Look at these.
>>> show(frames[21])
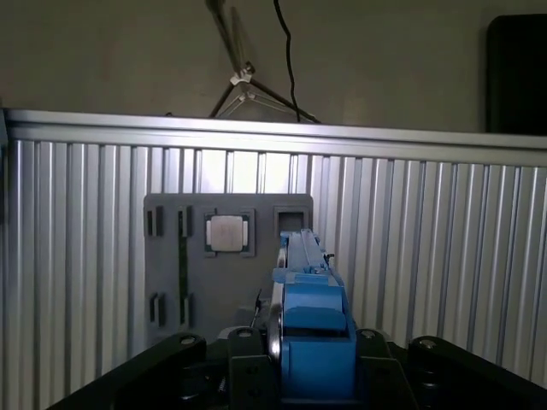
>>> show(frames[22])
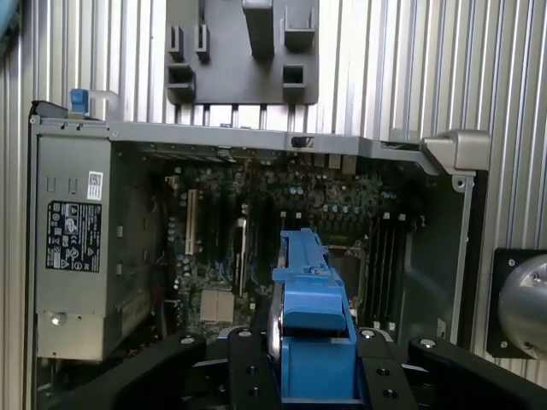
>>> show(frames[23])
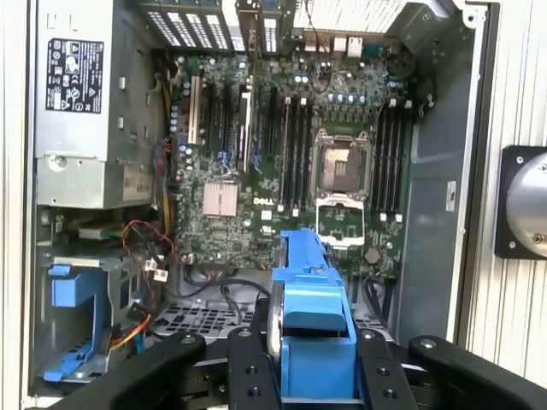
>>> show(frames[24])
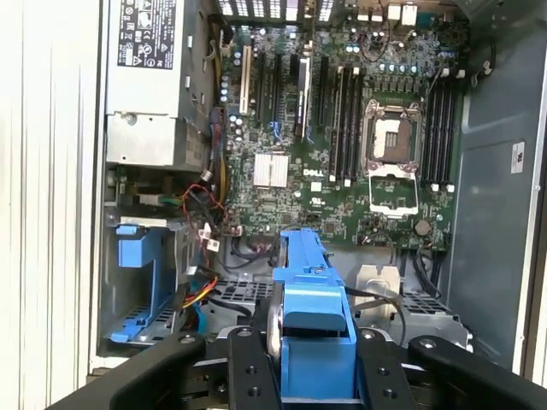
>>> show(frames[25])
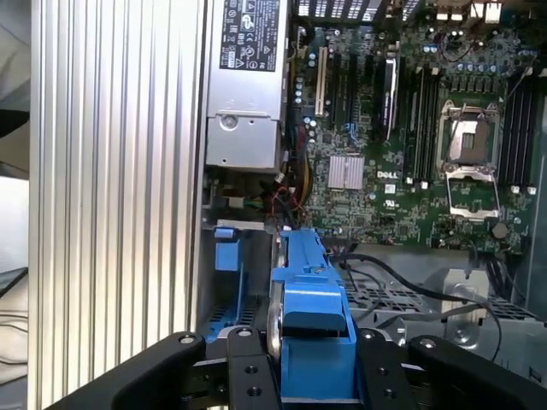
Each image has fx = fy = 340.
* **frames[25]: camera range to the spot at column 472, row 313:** 0.37 metres
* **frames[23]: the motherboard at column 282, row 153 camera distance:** 0.45 metres
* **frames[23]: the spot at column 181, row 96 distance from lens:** 0.45 metres
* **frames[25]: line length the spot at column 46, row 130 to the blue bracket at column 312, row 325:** 0.54 metres
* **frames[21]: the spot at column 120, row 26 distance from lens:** 1.21 metres
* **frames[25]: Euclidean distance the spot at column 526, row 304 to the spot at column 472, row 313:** 0.14 metres
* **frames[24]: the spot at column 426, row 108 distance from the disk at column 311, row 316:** 0.43 metres
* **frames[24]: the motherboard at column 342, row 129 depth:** 0.45 metres
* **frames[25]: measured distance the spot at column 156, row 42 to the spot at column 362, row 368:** 0.51 metres
